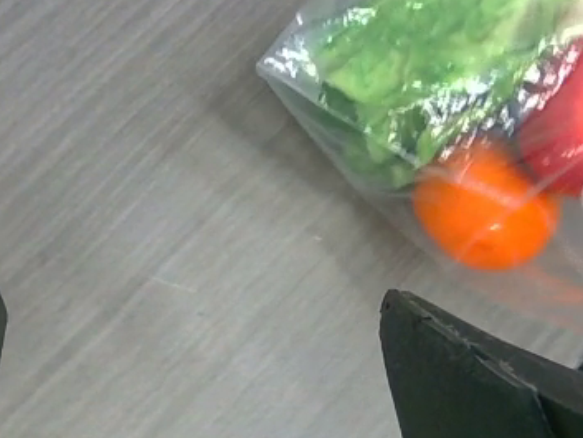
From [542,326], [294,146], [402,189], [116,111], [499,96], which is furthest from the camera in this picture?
[542,326]

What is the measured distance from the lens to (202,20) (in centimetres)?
37.4

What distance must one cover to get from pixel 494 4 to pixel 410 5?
0.04 meters

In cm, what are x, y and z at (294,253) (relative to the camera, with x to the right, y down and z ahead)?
(0.1, 2.0, 37.7)

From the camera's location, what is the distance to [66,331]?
334 millimetres

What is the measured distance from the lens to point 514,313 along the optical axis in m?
0.42

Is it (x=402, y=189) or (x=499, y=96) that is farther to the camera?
(x=402, y=189)

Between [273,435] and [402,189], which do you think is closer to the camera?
[402,189]

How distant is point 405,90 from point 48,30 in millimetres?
196

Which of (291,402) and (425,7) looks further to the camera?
(291,402)

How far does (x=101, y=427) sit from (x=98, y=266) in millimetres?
85

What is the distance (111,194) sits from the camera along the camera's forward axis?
1.143 ft

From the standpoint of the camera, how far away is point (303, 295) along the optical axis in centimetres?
37.7

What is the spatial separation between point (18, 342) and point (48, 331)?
16mm

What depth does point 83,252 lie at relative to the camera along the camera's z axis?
341mm

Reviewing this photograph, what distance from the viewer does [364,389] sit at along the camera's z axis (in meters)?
0.38

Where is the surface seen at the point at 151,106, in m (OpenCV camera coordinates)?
(-0.079, -0.063, 0.360)

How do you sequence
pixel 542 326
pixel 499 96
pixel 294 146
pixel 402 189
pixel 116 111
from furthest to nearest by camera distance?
pixel 542 326 → pixel 294 146 → pixel 116 111 → pixel 402 189 → pixel 499 96

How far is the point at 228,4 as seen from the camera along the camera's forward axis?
0.38 metres

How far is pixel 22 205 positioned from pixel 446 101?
22.0 centimetres

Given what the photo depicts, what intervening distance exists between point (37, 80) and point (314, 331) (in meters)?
0.21

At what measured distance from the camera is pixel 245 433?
0.36 meters

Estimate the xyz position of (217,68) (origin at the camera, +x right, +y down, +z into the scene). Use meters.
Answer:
(-0.044, -0.087, 0.374)
